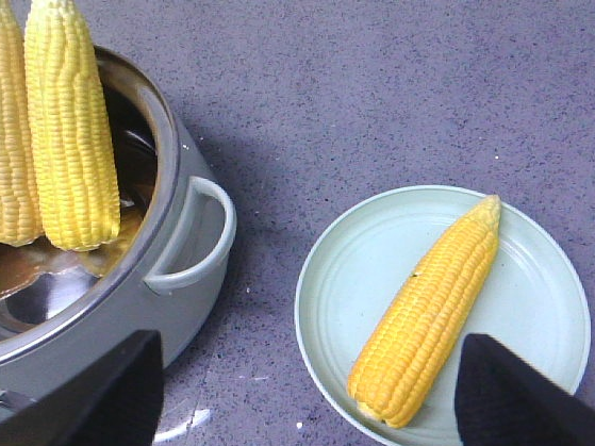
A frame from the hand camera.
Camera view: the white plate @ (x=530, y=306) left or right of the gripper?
Right
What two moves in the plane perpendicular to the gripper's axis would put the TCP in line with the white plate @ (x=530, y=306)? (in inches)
Right 6.0 inches, then down 4.3 inches
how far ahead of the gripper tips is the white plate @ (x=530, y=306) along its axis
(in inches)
9.0 inches
